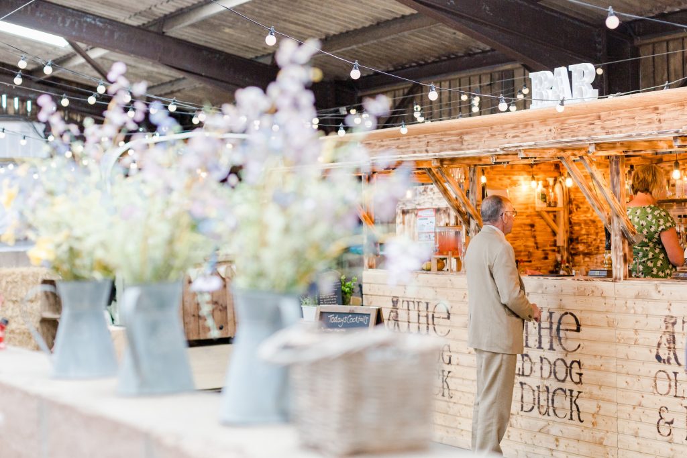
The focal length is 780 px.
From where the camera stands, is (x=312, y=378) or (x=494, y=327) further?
(x=494, y=327)

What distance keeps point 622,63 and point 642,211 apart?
4.62m

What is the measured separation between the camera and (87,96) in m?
16.5

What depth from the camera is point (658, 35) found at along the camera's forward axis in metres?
9.20

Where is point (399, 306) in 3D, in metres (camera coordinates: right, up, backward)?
(0.48, -0.66, -6.69)

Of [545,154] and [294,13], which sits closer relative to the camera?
[545,154]

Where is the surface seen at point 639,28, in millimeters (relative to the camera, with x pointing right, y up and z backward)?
(3554, 2407, -9336)

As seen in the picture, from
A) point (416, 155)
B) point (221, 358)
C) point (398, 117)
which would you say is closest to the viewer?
point (416, 155)

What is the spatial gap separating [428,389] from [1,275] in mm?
7322

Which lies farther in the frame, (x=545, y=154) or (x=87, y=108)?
(x=87, y=108)

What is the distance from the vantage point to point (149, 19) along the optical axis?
1154 centimetres

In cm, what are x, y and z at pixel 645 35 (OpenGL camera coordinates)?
(361, 232, -930)

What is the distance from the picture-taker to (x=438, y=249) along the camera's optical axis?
9.98 metres

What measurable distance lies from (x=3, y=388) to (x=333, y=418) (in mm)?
1333

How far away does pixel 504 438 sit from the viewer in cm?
587

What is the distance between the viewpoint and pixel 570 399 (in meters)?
5.48

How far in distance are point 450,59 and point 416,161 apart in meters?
5.78

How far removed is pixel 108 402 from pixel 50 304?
630 cm

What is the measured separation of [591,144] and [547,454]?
2.23 meters

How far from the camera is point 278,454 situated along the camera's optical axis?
58.2 inches

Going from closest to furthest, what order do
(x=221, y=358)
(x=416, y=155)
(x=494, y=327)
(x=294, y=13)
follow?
(x=494, y=327)
(x=416, y=155)
(x=221, y=358)
(x=294, y=13)

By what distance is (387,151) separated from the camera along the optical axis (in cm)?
679

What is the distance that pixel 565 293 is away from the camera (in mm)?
5516
